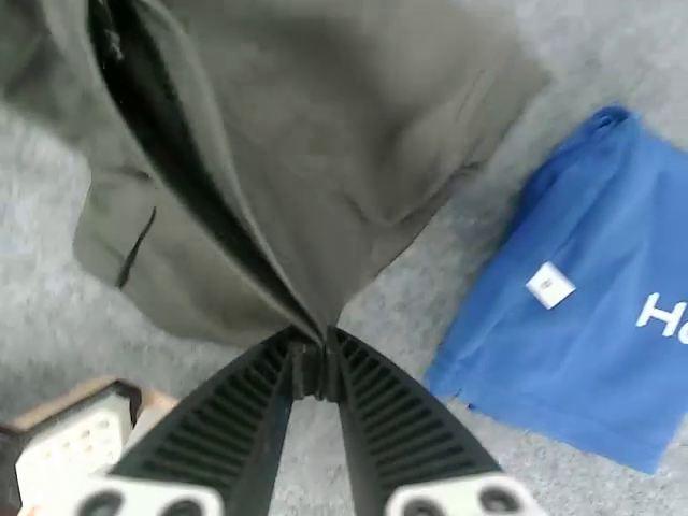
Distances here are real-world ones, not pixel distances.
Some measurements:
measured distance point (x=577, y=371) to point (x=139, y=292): 22 centimetres.
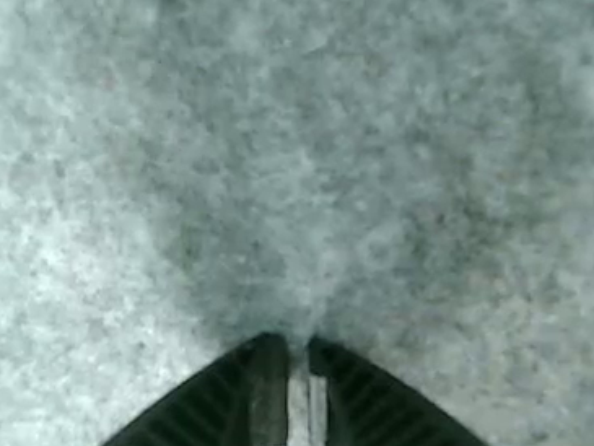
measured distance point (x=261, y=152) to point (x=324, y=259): 2 centimetres.
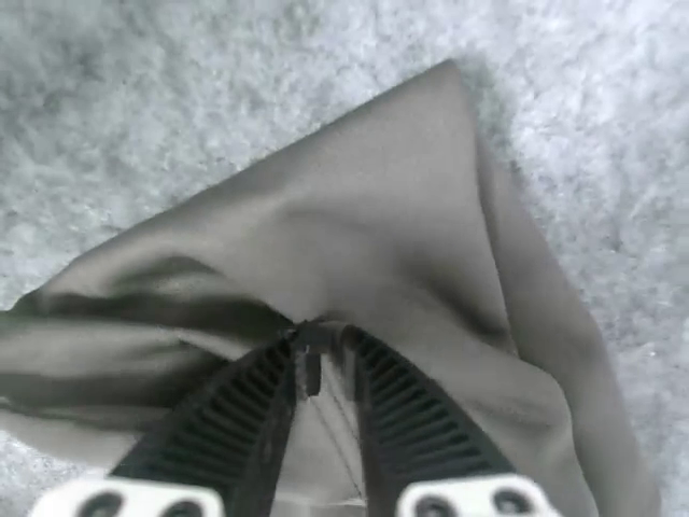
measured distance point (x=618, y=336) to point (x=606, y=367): 1 centimetre.
